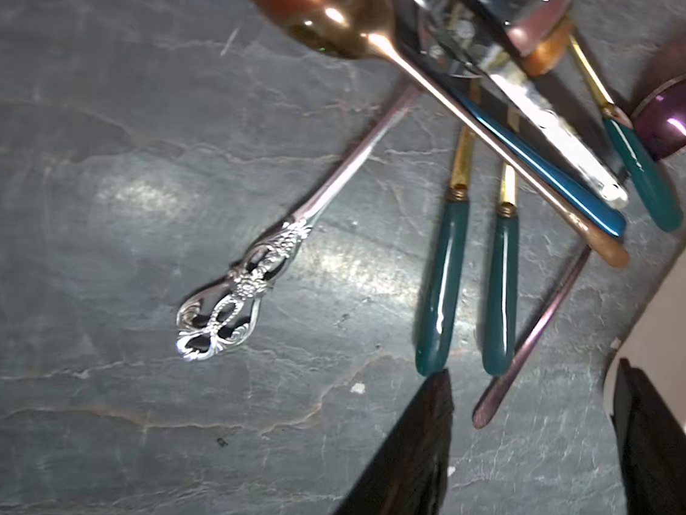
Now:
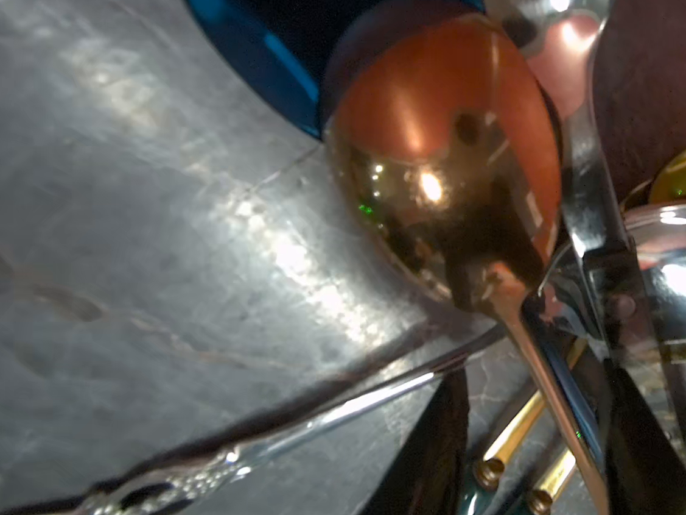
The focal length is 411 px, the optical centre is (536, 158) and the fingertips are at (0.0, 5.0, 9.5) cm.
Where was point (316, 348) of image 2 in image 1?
[311, 142]
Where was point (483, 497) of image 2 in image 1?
[460, 207]
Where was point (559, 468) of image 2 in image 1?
[508, 183]
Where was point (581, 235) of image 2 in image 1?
out of view
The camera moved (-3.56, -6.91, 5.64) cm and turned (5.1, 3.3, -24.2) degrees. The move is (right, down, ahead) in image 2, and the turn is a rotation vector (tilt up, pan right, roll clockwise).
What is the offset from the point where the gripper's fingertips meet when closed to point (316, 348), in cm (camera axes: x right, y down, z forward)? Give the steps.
In image 1: (311, 142)
Lens distortion: small
With the camera's turn undone = (311, 142) rotated by (-5.1, -3.3, 24.2) degrees = (302, 80)
Parallax in y = 80 - 348 = -268 px
Pixels from centre = 80 - 158 = -78 px
Depth = (focal length * move down - pixels from centre * move ahead) / parallax = (411 * (-6.91) - (-78) * 5.64) / (-268) = (-2840.01 - (-439.92)) / (-268) = -2400.09 / (-268) = 9.0 cm
Right of the camera ≈ -4.8 cm
Down from the camera ≈ 3.9 cm
From the fingertips = (right, down, depth) - fingertips = (-4.8, 3.9, 9.0) - (0.0, 5.0, 9.5) = (-4.8, -1.1, -0.5) cm
Between the fingers? maybe
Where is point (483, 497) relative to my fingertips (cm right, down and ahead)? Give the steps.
In image 1: (460, 207)
Lens distortion: small
With the camera's turn undone = (460, 207) rotated by (-5.1, -3.3, 24.2) degrees = (413, 203)
Parallax in y = 203 - 497 = -294 px
Pixels from centre = 203 - 158 = 45 px
Depth = (focal length * move down - pixels from centre * move ahead) / parallax = (411 * (-6.91) - 45 * 5.64) / (-294) = (-2840.01 - 253.8) / (-294) = -3093.81 / (-294) = 10.5 cm
Right of the camera ≈ -1.4 cm
Down from the camera ≈ 8.1 cm
From the fingertips = (right, down, depth) - fingertips = (-1.4, 8.1, 10.5) - (0.0, 5.0, 9.5) = (-1.4, 3.1, 1.0) cm
Between the fingers? no
